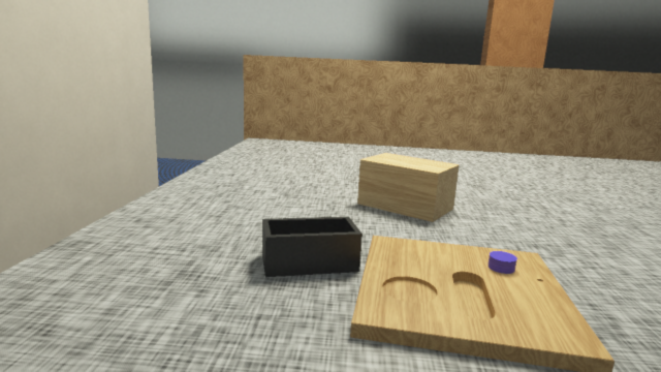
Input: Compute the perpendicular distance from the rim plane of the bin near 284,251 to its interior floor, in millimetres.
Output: 32 millimetres
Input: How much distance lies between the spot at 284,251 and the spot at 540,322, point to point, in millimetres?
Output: 203 millimetres
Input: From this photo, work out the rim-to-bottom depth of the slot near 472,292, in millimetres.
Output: 9 millimetres
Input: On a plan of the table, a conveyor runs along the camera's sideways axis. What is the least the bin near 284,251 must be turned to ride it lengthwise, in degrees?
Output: 12 deg
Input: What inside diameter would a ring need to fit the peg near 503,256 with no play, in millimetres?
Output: 23 millimetres
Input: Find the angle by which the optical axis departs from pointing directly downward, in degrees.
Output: 75 deg
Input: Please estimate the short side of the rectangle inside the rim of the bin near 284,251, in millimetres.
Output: 37 millimetres
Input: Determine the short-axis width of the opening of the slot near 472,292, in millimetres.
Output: 26 millimetres
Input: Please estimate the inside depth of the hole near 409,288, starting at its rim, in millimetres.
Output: 4 millimetres
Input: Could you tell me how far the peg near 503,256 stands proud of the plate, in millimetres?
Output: 11 millimetres
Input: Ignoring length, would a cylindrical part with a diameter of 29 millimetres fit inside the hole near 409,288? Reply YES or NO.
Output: YES
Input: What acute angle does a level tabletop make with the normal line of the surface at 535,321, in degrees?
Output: 90 deg
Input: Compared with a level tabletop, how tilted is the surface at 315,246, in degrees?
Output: 90 deg
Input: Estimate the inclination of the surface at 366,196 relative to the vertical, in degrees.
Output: 0 deg
